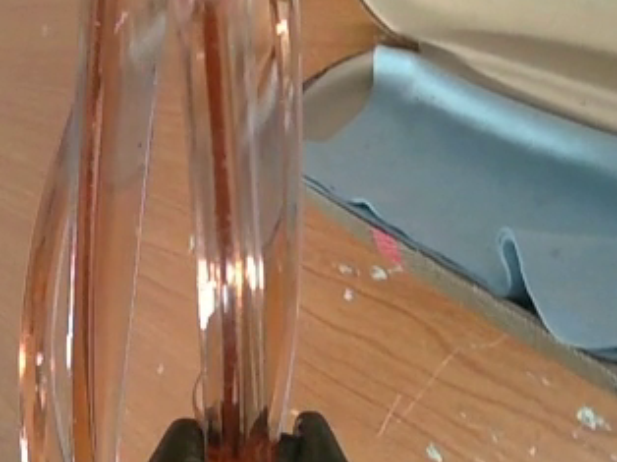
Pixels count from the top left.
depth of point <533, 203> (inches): 7.5
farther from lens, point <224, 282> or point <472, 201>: point <472, 201>
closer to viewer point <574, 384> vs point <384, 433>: point <574, 384>
